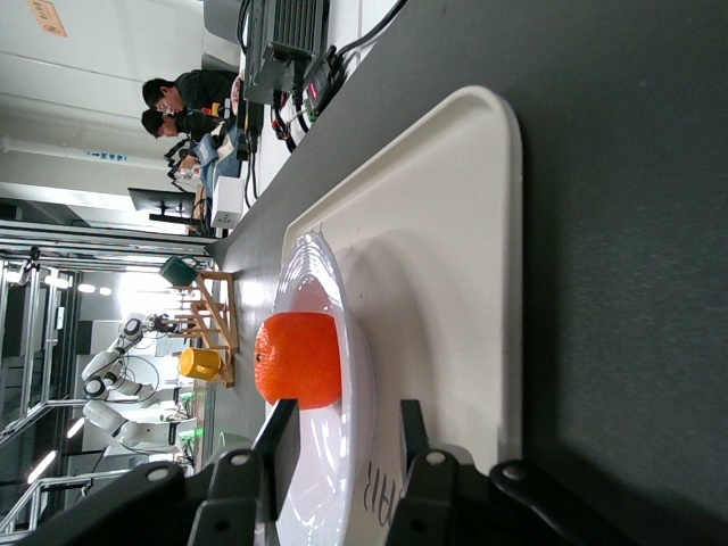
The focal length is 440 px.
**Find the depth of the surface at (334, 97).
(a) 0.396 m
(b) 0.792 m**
(a)

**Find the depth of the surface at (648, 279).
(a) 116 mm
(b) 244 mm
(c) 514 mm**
(a)

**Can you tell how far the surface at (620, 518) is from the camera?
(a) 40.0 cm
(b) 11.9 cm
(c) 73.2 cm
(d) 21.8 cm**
(b)

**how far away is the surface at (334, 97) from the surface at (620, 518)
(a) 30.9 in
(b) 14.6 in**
(b)

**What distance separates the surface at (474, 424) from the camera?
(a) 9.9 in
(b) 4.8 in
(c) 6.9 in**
(c)

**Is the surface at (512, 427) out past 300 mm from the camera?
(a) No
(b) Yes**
(a)

